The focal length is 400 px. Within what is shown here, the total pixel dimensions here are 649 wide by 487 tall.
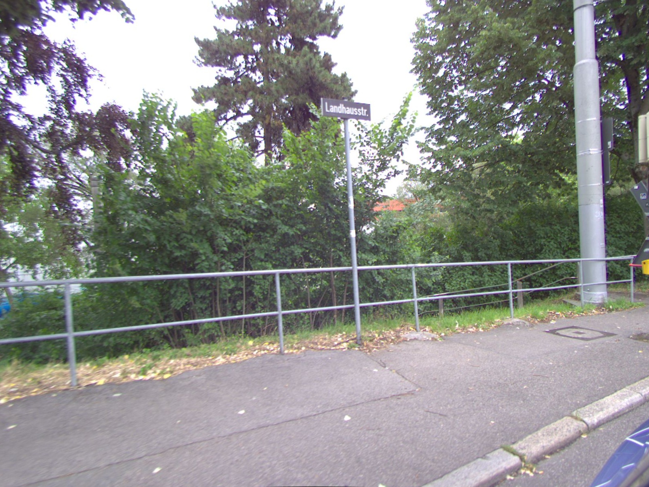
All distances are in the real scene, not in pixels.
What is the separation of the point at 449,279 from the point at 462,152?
3427mm

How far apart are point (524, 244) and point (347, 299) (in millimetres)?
8586

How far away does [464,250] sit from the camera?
38.9 ft

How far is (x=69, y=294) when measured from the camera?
3491mm

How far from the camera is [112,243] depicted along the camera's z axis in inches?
195

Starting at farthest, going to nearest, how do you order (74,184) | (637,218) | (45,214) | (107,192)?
(74,184)
(637,218)
(45,214)
(107,192)

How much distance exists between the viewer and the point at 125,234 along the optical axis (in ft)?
17.4

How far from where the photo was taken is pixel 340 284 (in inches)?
290

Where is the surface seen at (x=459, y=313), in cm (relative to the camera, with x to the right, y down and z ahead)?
(419, 210, 1262)

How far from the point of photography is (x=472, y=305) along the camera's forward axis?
11450 millimetres

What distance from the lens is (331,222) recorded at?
6.60 metres

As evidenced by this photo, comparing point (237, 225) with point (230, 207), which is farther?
point (237, 225)

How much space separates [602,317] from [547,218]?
6120mm

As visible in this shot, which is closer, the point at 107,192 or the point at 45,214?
the point at 107,192

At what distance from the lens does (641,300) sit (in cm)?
836

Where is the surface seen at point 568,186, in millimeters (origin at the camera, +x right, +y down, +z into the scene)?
(8003, -1810, 13382)

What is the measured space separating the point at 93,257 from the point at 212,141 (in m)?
2.35

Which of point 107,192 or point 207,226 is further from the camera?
point 107,192

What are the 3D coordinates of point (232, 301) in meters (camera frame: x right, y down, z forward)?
(-1.73, 1.05, 7.49)

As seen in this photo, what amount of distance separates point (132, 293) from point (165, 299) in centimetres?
98

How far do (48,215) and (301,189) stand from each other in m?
7.76

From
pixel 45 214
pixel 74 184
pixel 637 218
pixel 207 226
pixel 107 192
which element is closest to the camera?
pixel 207 226

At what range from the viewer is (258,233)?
6.49 m
